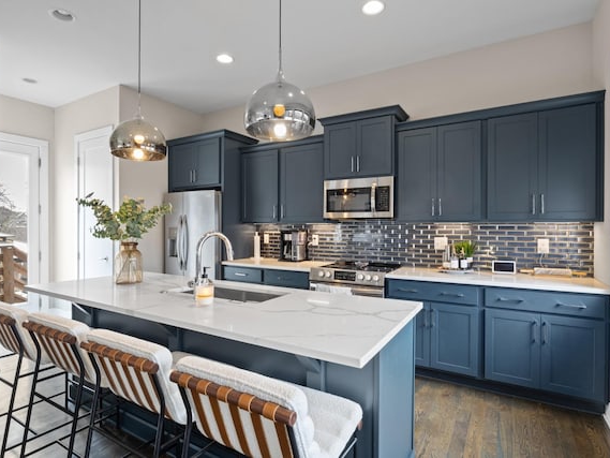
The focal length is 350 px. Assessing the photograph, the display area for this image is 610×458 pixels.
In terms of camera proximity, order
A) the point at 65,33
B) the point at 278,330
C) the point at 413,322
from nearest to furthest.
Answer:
the point at 278,330 < the point at 413,322 < the point at 65,33

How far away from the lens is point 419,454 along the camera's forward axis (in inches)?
83.4

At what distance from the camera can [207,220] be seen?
4233 millimetres

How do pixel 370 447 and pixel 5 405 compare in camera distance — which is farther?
pixel 5 405

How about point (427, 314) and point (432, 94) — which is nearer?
point (427, 314)

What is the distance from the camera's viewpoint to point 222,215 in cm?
426

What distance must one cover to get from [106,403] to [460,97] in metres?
4.01

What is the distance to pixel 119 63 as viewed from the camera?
3713 mm

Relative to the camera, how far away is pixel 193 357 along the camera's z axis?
118cm

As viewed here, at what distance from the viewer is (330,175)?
152 inches

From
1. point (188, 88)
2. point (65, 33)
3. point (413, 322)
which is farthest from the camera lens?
point (188, 88)

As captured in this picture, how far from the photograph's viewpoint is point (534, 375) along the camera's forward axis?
8.89 ft

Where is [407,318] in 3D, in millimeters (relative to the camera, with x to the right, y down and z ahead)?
(480, 417, 1677)

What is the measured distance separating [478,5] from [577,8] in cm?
79

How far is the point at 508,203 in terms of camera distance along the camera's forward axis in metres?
3.10

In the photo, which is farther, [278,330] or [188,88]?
[188,88]

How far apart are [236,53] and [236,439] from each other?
3.49 meters

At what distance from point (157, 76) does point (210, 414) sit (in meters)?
4.02

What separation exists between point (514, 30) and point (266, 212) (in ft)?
10.1

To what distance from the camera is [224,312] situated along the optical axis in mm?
1754

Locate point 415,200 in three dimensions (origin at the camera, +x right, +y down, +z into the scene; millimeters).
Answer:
(1073, -282, 3496)

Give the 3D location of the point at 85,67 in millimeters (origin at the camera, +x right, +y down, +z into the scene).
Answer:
(-2385, -1754, 3779)

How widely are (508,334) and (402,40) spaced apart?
8.90ft
